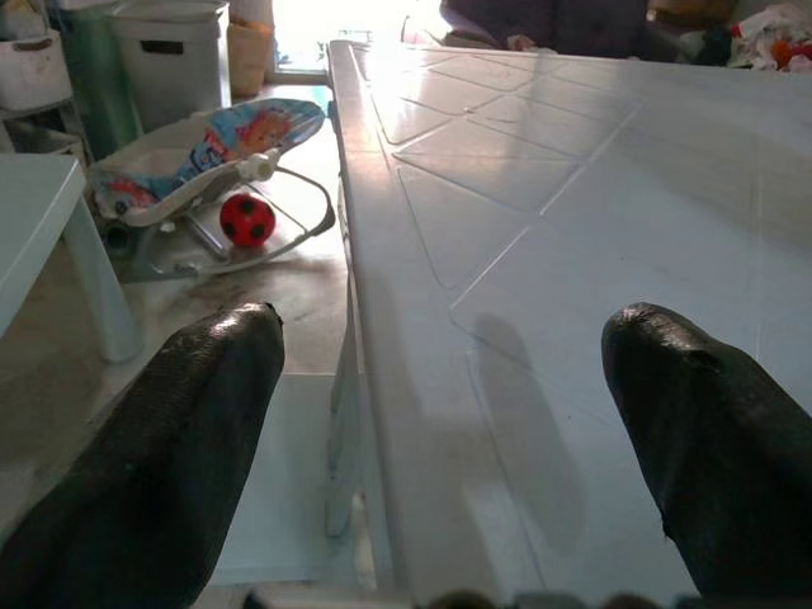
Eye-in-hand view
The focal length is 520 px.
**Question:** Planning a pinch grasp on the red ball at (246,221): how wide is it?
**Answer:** 0.5 feet

